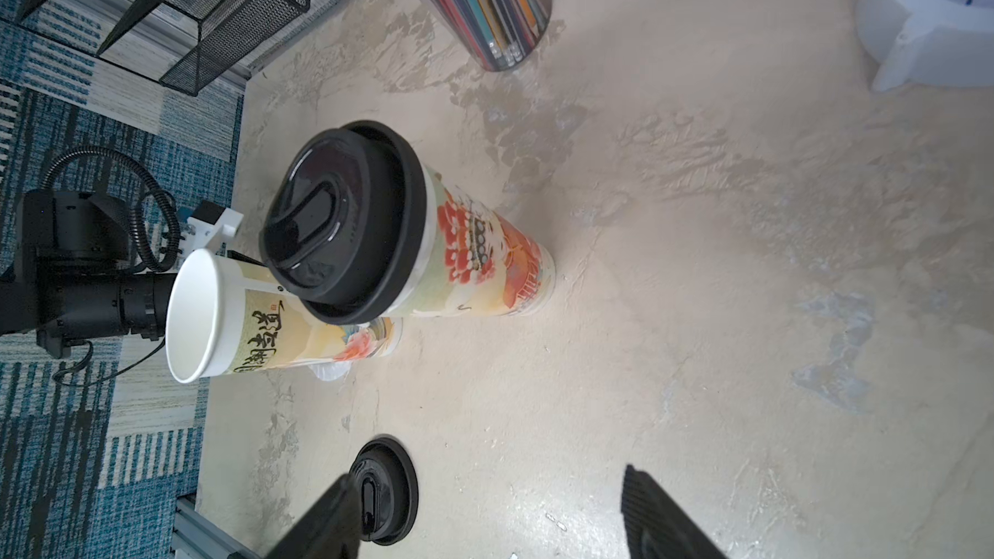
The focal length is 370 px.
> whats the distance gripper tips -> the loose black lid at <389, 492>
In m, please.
0.294 m
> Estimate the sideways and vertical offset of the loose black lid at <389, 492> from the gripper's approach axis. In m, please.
left by 0.096 m, down by 0.224 m
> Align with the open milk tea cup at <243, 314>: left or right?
left
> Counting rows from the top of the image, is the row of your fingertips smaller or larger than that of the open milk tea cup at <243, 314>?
larger
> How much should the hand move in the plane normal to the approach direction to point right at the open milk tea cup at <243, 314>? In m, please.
left by 0.172 m, down by 0.042 m
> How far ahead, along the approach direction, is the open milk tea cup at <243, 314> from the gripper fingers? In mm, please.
156 mm
